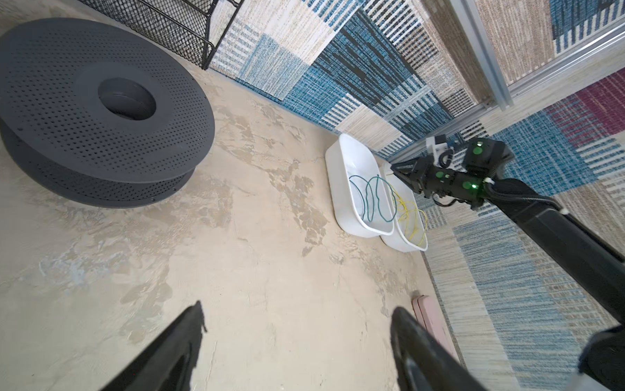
farther object (the spot at (274, 365) | the spot at (563, 237)):
The spot at (563, 237).
farther object (the spot at (390, 355) | the spot at (299, 378)):
The spot at (390, 355).
farther object (the spot at (499, 58) | the spot at (148, 270)):
The spot at (499, 58).
the spot at (106, 369) depth:
0.209m.
